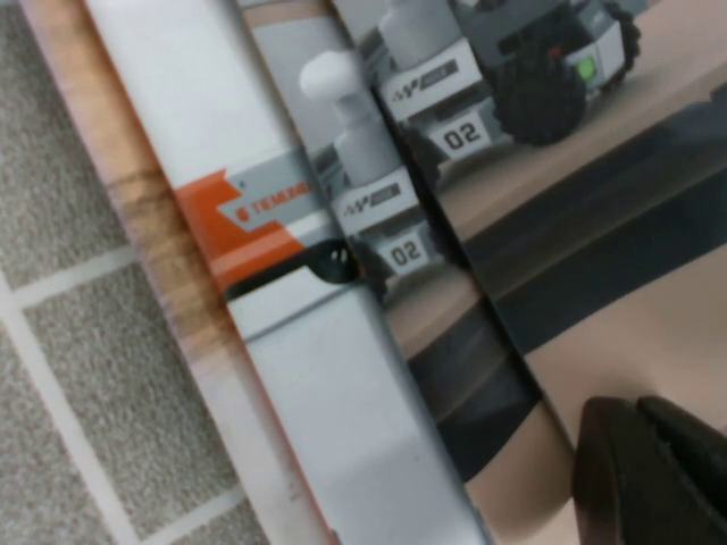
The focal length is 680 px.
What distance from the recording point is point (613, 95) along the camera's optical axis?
0.109m

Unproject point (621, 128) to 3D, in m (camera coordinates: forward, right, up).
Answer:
(0.110, 0.042, 0.024)

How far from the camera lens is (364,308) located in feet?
0.359

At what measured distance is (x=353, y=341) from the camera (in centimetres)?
10.8

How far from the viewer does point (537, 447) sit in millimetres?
122

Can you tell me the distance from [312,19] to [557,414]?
3.06 inches

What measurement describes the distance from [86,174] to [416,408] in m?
0.062

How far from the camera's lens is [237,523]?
10.8cm

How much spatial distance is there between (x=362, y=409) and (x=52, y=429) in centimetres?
4.5

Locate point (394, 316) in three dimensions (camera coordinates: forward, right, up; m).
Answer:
(0.111, 0.006, -0.006)

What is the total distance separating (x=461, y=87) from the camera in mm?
109

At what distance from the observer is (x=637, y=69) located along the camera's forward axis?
10.9 centimetres

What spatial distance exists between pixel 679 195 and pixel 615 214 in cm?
1.0

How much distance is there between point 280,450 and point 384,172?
0.046 m

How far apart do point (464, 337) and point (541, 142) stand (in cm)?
3.4

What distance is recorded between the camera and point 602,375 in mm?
118

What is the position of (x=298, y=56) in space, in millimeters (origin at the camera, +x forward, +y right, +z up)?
(105, -9, 35)

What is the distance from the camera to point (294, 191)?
0.105 metres
